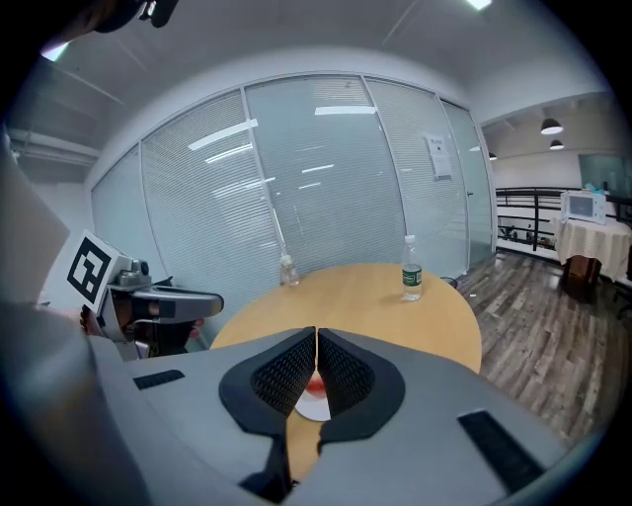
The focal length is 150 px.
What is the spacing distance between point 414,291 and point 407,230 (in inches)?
37.37

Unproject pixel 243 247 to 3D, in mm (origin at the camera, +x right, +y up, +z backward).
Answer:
(-540, 48, -1020)

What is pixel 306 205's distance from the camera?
103.3 cm

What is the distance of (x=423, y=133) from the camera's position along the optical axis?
1045mm

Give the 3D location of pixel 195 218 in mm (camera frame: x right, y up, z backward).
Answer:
(-917, 264, -917)

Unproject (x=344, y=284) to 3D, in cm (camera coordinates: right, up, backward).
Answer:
(13.4, -15.1, -73.4)

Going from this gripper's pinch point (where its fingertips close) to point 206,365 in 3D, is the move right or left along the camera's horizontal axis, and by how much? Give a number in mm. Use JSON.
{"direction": "left", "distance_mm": 41}

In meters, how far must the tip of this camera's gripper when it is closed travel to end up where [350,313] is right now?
0.444

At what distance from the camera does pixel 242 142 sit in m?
0.867

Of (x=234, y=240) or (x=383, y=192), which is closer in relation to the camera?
(x=234, y=240)

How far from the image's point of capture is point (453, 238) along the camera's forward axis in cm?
131.4

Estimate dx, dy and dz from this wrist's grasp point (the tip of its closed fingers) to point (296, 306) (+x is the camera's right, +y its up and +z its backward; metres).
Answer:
(-0.086, -0.183, -0.535)

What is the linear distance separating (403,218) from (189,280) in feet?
6.151

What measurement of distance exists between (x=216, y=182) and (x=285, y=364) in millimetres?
1235

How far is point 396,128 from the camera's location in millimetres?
1004

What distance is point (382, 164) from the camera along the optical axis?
3.453 ft

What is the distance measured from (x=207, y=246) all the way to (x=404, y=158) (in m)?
1.770

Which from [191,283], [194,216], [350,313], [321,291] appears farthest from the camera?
[191,283]

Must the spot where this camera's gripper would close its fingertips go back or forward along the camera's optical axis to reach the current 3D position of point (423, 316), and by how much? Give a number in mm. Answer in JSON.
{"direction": "forward", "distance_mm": 269}

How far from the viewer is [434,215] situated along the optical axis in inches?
48.05

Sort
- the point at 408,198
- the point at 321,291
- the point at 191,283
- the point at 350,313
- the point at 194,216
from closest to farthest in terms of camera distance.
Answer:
the point at 350,313, the point at 321,291, the point at 194,216, the point at 191,283, the point at 408,198

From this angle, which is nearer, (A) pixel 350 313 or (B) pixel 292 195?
(A) pixel 350 313

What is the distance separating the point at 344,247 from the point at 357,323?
74.7cm

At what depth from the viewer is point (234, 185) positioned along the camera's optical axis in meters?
0.925

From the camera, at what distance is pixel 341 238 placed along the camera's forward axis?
1.119 m

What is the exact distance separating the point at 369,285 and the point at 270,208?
81.5cm

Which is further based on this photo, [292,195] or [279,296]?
[292,195]
